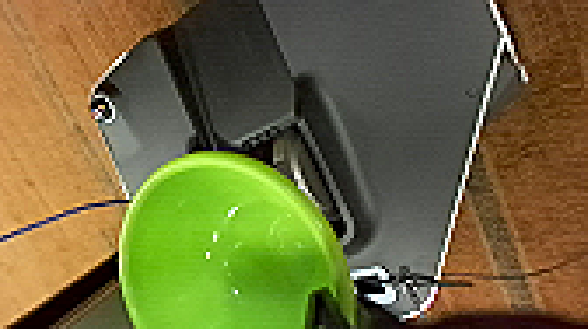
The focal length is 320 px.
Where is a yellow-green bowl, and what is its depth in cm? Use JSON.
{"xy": [218, 253], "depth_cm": 16.2}
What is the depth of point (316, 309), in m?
0.114
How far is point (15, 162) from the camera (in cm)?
131.0
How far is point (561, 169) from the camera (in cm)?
58.9
